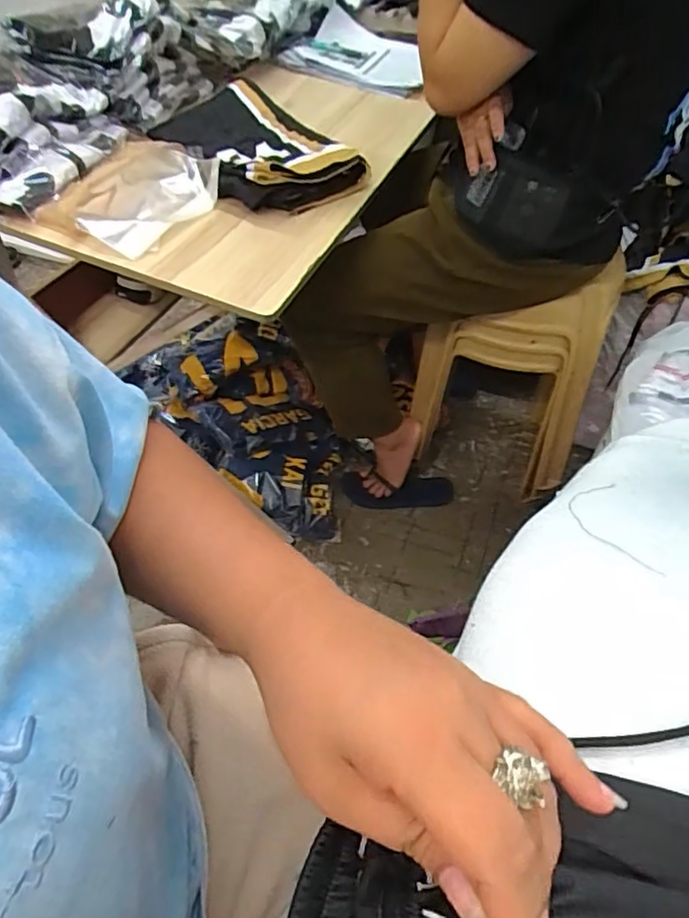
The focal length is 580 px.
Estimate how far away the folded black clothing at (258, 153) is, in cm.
88.1
